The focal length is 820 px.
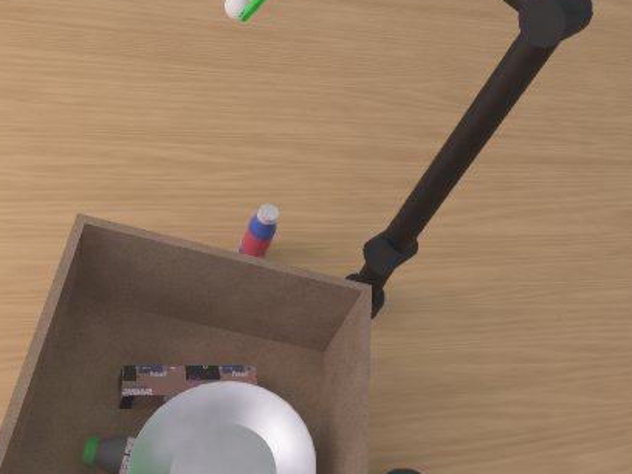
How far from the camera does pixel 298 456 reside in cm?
102.0

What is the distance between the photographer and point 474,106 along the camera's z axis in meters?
0.973

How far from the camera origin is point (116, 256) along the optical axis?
43.16 inches

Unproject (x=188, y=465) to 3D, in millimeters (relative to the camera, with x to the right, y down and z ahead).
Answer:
(-154, 274, 1021)

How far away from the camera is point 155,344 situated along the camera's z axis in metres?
1.167

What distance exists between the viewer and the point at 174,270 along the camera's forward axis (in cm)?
111.2

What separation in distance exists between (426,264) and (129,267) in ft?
1.761

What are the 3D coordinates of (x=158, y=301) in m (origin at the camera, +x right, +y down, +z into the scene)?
(-0.221, 0.089, 1.170)

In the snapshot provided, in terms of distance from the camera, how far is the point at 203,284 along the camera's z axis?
1.132 meters

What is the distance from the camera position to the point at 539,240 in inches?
60.79

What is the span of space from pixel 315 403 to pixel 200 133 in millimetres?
526

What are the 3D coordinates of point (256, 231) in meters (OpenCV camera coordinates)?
(-0.090, -0.009, 1.248)

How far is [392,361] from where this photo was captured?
1277mm

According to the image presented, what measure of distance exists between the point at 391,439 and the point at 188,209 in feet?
1.558

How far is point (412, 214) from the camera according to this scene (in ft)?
3.669
